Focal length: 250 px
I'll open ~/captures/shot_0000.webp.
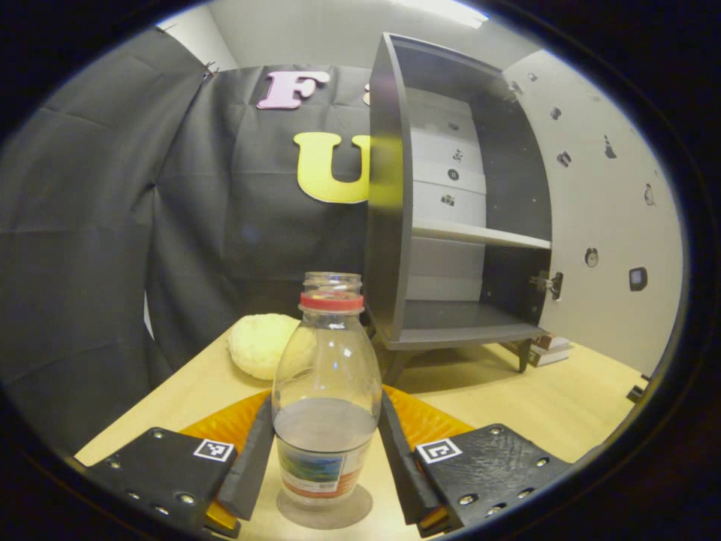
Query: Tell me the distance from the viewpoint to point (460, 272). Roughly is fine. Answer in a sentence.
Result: It's roughly 26 inches from the lens.
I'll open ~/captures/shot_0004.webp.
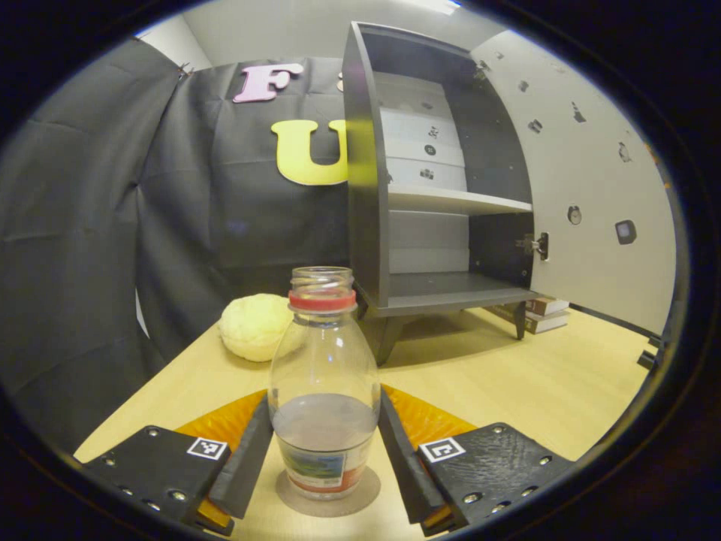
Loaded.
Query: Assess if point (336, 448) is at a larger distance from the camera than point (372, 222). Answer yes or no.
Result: no
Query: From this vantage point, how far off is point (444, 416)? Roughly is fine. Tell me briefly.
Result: Estimated at 4 inches.
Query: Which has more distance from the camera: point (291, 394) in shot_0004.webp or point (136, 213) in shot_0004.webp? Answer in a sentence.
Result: My answer is point (136, 213) in shot_0004.webp.
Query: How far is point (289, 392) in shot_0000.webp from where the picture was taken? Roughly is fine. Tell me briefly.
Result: Approximately 4 inches.
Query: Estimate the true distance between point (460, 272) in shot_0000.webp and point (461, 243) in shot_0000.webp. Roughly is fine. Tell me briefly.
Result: Somewhere around 4 inches.
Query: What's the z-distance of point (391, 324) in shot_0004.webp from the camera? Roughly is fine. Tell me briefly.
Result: Estimated at 16 inches.
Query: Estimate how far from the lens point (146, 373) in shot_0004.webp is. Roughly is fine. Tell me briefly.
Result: Roughly 20 inches.
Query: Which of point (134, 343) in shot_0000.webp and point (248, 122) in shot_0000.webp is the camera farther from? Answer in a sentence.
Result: I'd go with point (248, 122) in shot_0000.webp.
